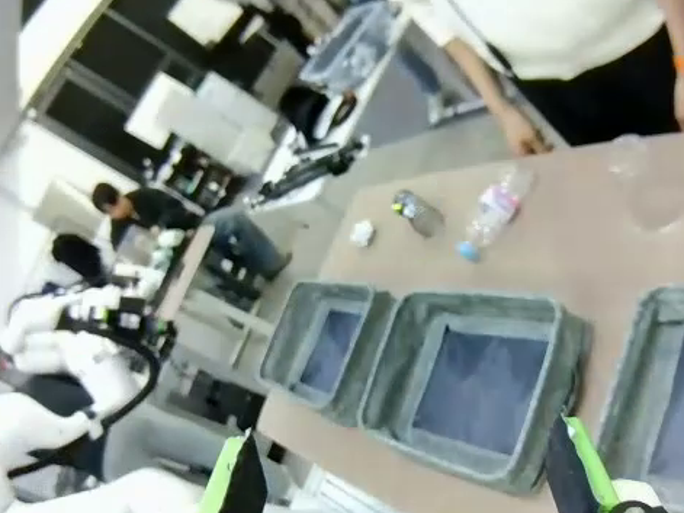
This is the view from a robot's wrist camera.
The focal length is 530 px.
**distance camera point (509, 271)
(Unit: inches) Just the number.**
25.3

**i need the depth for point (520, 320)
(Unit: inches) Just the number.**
23.2

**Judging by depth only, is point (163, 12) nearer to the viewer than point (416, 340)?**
No.

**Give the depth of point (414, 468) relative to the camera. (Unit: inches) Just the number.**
24.2

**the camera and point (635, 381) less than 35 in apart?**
Yes.

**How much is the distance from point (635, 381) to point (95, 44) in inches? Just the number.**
161.2

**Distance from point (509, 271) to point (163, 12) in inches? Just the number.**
152.5

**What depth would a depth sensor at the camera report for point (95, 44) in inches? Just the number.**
137.3

